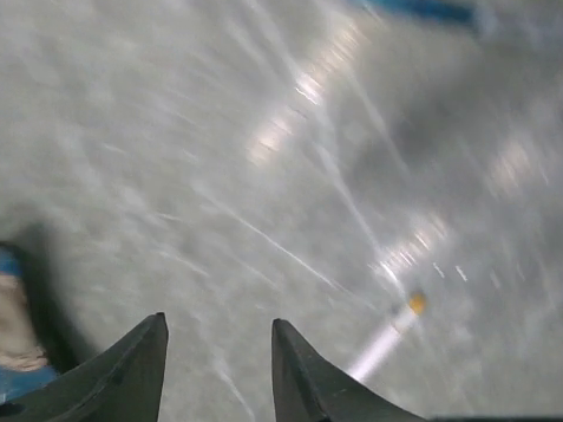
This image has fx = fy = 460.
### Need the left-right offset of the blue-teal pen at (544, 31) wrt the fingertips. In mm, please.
right: 122

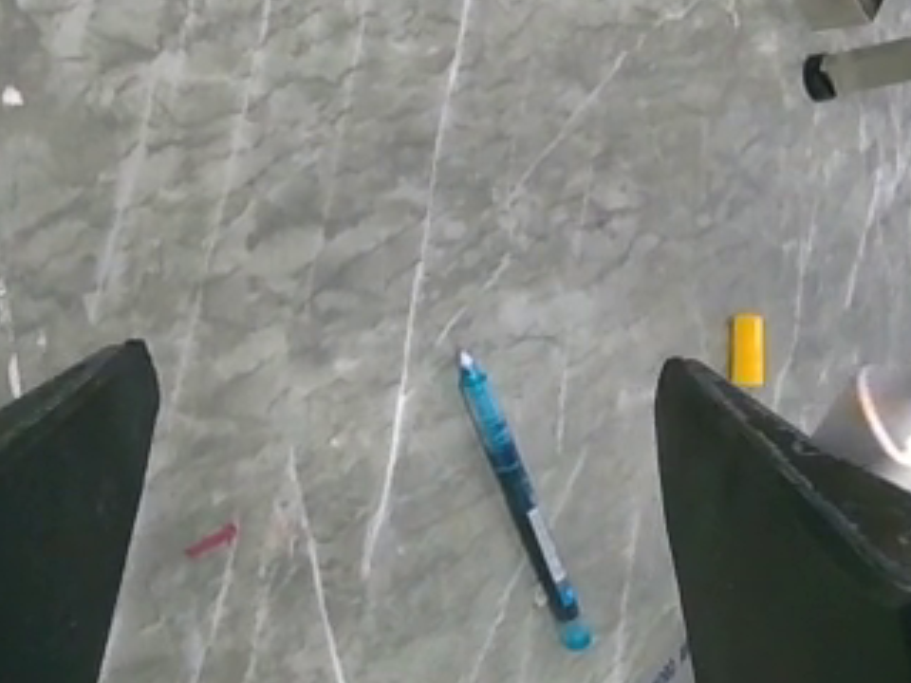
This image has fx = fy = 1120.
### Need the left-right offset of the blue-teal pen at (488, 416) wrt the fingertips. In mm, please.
right: 18

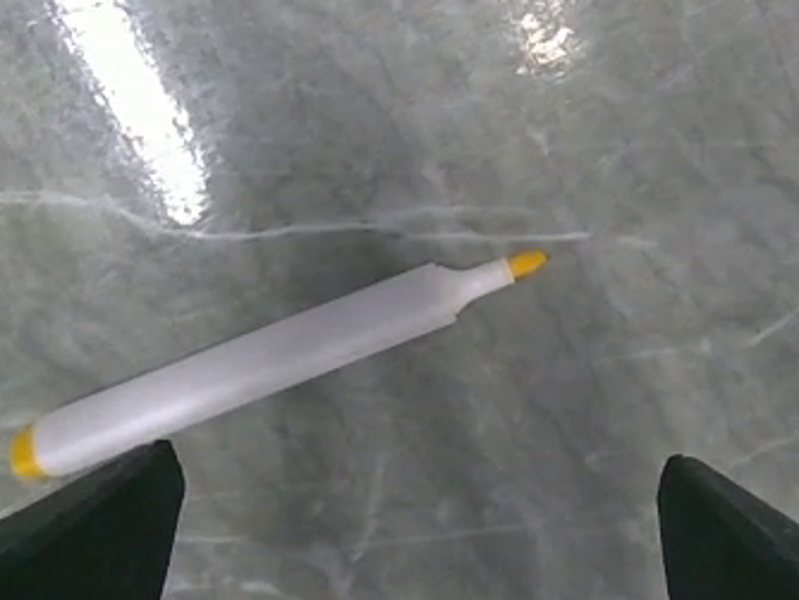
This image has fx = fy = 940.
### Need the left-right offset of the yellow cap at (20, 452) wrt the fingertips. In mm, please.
left: 81

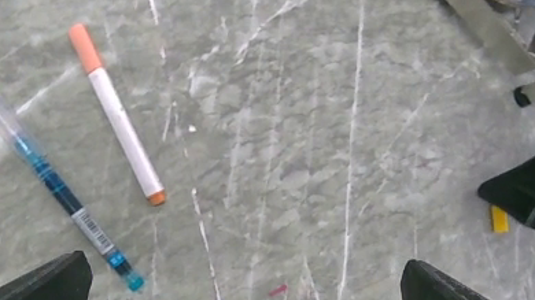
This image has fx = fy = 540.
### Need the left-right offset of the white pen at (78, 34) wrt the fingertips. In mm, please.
left: 116

